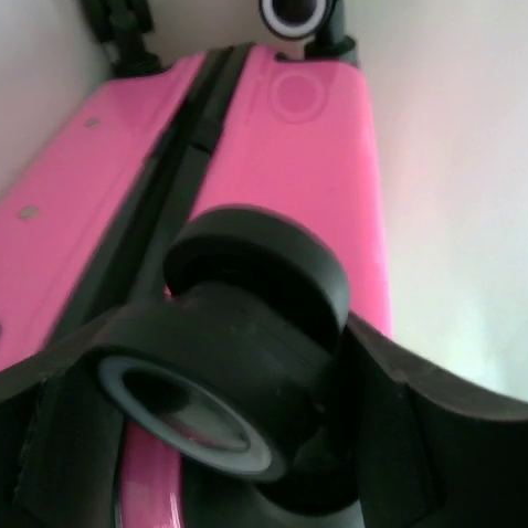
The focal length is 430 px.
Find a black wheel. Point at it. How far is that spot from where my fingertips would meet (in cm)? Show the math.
Where the fingertips would meet: pixel (236, 316), depth ~ 14.9 cm
Black wheel: pixel (293, 19), depth ~ 35.5 cm
Forward = object depth - fingertip depth = 35.5 - 14.9 = 20.6 cm
Right of the fingertips ~ 3.8 cm
Down from the fingertips ~ -22.3 cm
Straight-line distance = sqrt(forward**2 + right**2 + down**2) = sqrt(20.6**2 + 3.8**2 + (-22.3)**2) = 30.6 cm
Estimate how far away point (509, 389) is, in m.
1.05
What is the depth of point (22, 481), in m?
0.07
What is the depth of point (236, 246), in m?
0.11
